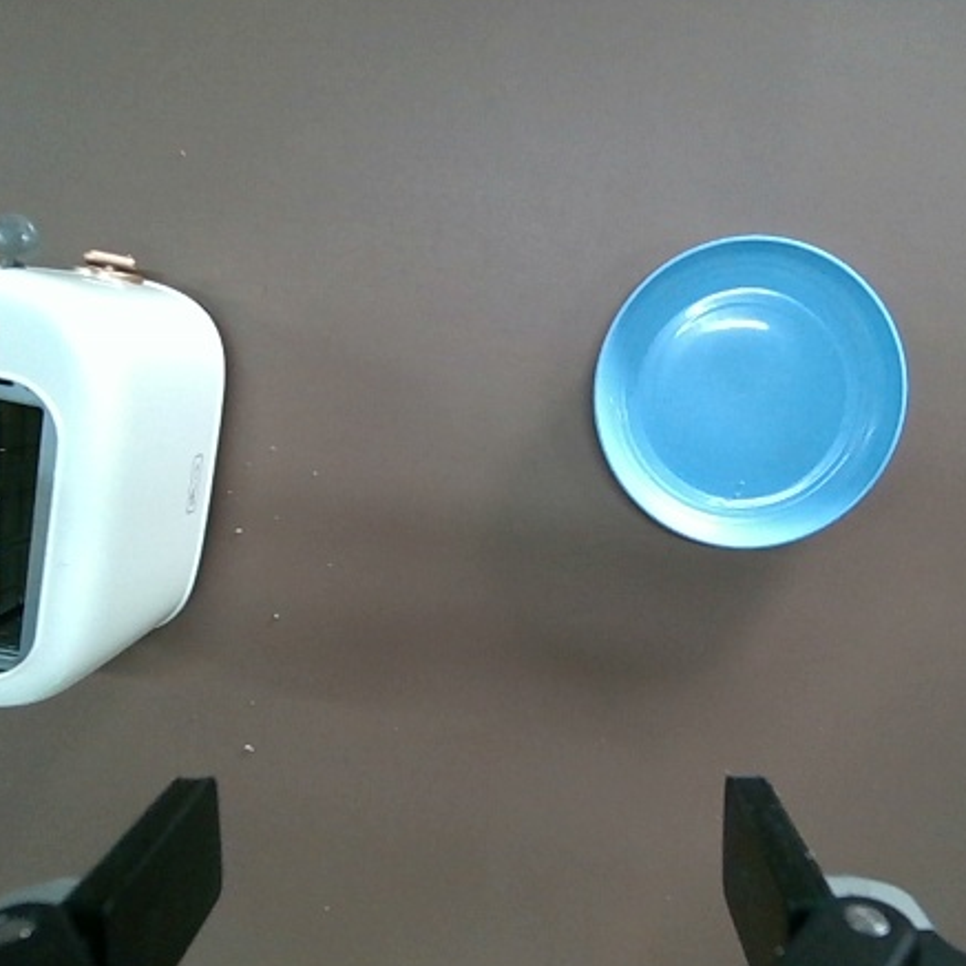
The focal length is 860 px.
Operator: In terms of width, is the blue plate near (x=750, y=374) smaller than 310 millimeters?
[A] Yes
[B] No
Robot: [A] Yes
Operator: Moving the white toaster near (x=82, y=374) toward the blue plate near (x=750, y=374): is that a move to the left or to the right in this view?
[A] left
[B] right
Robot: [B] right
